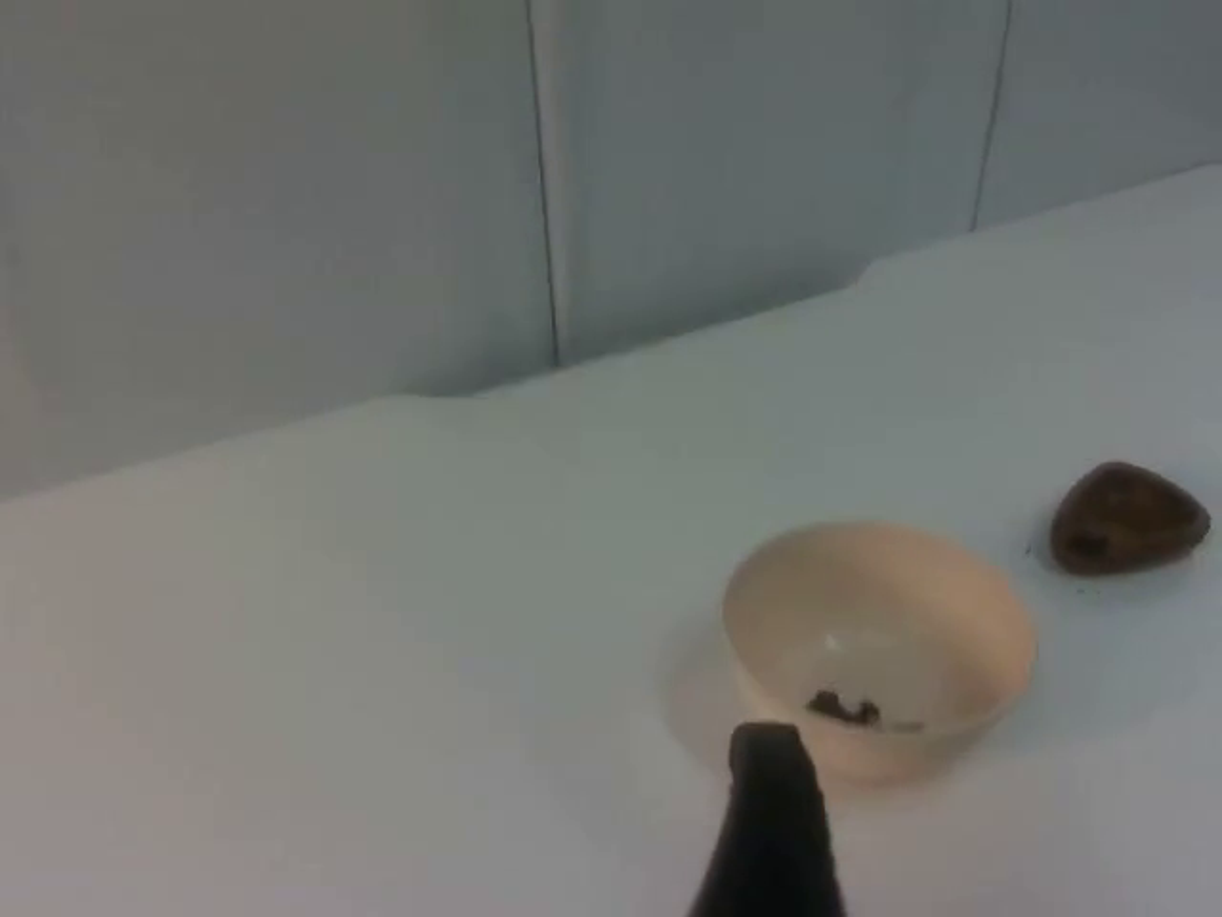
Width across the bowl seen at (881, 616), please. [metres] Around 0.142 metres
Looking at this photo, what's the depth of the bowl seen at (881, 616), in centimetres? Around 62.6 centimetres
